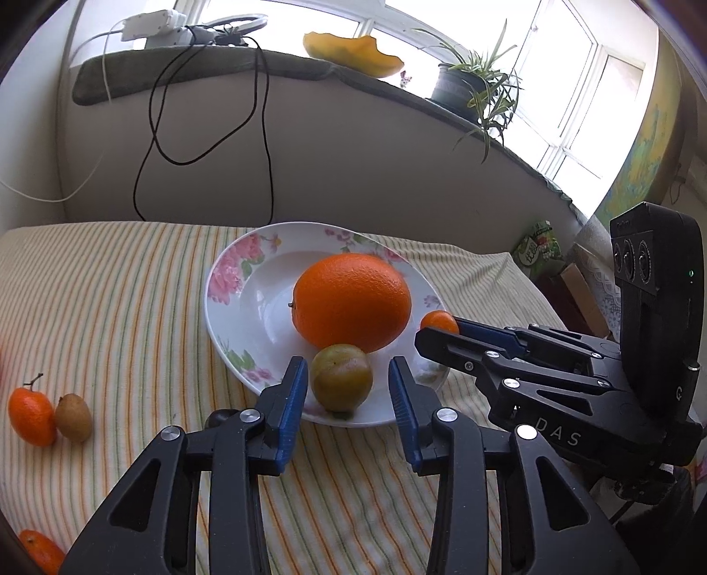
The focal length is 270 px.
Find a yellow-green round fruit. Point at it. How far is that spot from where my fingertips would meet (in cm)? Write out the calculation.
Where the fingertips would meet: at (347, 365), depth ≈ 13.1 cm
Yellow-green round fruit: at (340, 372), depth ≈ 12.2 cm
Ahead = object depth - fingertip depth = 12.2 - 13.1 = -0.9 cm
Right of the fingertips ≈ -0.4 cm
Down from the fingertips ≈ 0.1 cm
Total distance = √(ahead² + right² + down²) = √((-0.9)² + (-0.4)² + 0.1²) = 1.0 cm
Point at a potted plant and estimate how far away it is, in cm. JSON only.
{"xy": [472, 88], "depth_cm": 30.9}
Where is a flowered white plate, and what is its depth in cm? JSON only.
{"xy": [254, 276], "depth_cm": 19.3}
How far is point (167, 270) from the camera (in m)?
0.187
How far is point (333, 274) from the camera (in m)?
0.153
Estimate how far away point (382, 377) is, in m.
0.176
